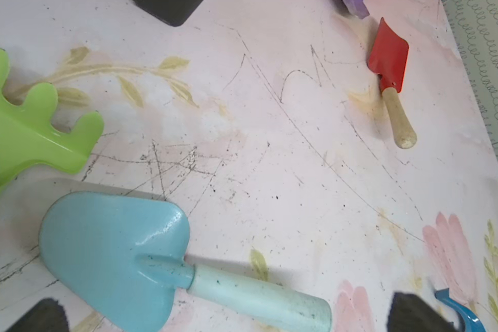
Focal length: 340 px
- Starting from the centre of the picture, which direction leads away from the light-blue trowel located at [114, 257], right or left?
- Right.
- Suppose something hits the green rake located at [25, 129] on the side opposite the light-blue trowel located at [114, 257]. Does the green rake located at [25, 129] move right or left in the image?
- Right.
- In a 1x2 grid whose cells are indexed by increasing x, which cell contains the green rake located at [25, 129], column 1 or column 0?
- Column 0.
